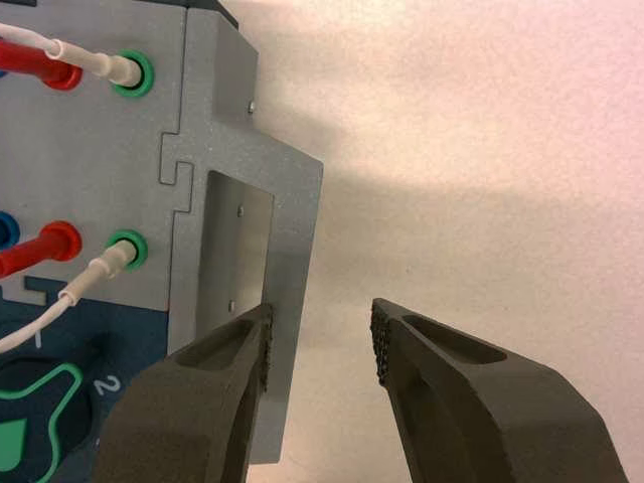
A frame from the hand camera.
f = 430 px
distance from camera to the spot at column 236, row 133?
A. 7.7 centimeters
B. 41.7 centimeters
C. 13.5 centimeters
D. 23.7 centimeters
C
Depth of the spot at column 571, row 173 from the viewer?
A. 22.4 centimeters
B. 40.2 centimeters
A
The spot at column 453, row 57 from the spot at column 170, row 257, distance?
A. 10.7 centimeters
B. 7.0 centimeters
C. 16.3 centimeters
C
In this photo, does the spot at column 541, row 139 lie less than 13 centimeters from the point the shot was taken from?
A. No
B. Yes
A
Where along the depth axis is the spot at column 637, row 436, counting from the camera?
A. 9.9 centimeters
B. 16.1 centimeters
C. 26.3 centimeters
C
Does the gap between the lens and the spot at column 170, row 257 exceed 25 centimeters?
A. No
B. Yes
A
